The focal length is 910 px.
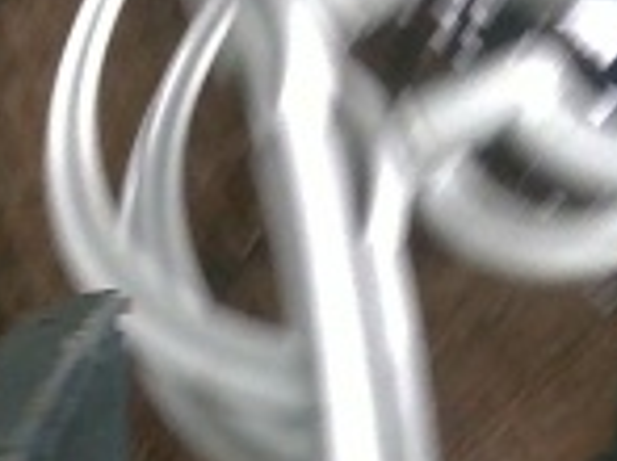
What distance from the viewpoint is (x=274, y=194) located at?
10.16 inches

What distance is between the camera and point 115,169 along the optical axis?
0.850 feet

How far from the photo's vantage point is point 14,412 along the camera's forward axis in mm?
75

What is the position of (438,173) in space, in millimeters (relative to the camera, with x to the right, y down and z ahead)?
(25, -11, 179)

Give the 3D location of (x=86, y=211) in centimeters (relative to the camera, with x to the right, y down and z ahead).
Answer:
(-6.1, -0.5, 24.9)

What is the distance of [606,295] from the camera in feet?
0.828

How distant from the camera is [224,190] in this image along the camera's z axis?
0.258 metres

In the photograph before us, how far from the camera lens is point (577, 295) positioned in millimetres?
253

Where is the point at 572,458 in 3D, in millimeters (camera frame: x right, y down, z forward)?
(69, 60, 234)

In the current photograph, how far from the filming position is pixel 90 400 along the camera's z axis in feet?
0.282

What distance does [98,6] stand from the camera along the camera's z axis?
279 mm

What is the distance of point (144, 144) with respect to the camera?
257 millimetres
